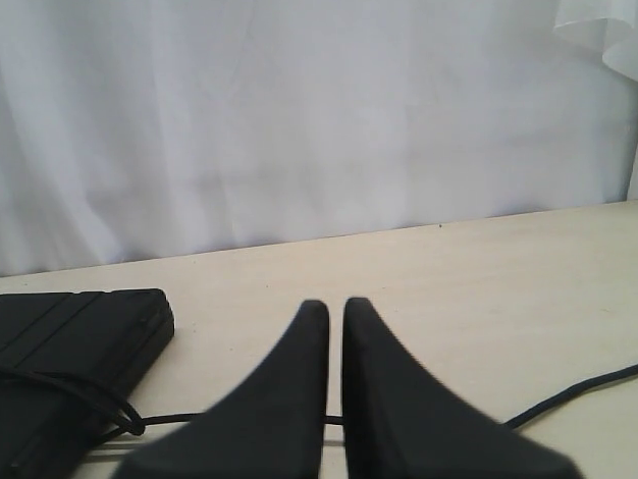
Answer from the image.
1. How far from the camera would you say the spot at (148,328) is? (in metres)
~0.504 meters
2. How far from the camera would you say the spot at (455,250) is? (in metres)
~0.675 meters
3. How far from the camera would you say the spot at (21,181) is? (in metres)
~0.730 meters
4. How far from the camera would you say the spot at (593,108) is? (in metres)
~0.678 meters
